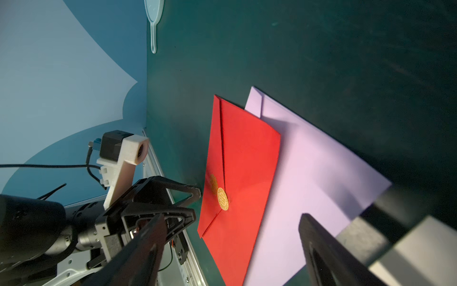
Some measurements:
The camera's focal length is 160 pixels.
1. Is the red envelope left or right of the fingertips from this viewpoint?
right
2. Tell me the move, in the camera's own directions (left/right, up/down, forward/back), that brings the red envelope at (x=243, y=149) to where the gold seal at (x=222, y=199) is.
left: 23 mm, down: 63 mm, forward: 41 mm
